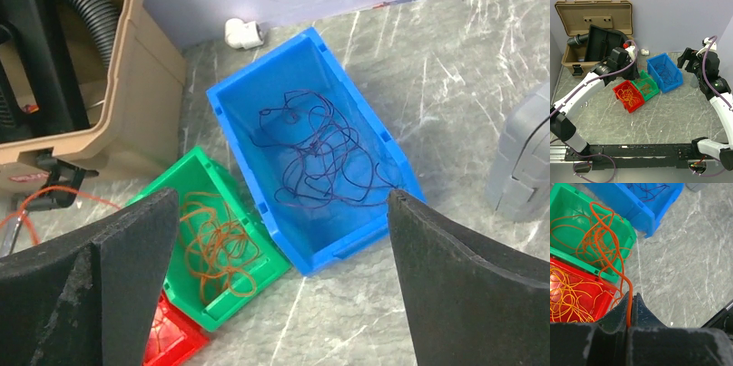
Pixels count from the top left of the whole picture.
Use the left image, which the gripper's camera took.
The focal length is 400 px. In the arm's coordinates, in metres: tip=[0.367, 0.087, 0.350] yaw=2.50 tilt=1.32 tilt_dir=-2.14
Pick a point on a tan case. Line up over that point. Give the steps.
Tan case: at (140, 85)
Where the gripper would land: (383, 286)
Error right in the image ≈ -0.270 m
Error up in the image ≈ 0.241 m
Image right, in the arm's axes = (cos(yaw), sin(yaw)) = (cos(2.50), sin(2.50)) = (-0.801, 0.598)
Image up, in the arm's axes = (-sin(yaw), cos(yaw)) = (-0.598, -0.801)
Move = error right × image right + error up × image up = -0.270 × (-0.801, 0.598) + 0.241 × (-0.598, -0.801) = (0.072, -0.355) m
Target = tip + move = (0.367, 0.087) + (0.072, -0.355) = (0.439, -0.268) m
Length of the move = √(0.072² + (-0.355)²) = 0.362 m
Lined up already (within 0.02 m)? 0.362 ≥ 0.02, so no
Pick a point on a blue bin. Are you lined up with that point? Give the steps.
Blue bin: at (267, 85)
Where the gripper would land: (383, 286)
Error right in the image ≈ -0.114 m
Error up in the image ≈ 0.238 m
Image right, in the arm's axes = (cos(yaw), sin(yaw)) = (cos(2.50), sin(2.50)) = (-0.801, 0.598)
Image up, in the arm's axes = (-sin(yaw), cos(yaw)) = (-0.598, -0.801)
Move = error right × image right + error up × image up = -0.114 × (-0.801, 0.598) + 0.238 × (-0.598, -0.801) = (-0.051, -0.259) m
Target = tip + move = (0.367, 0.087) + (-0.051, -0.259) = (0.316, -0.172) m
Length of the move = √((-0.051)² + (-0.259)²) = 0.264 m
Lined up (within 0.02 m)? 0.264 ≥ 0.02, so no
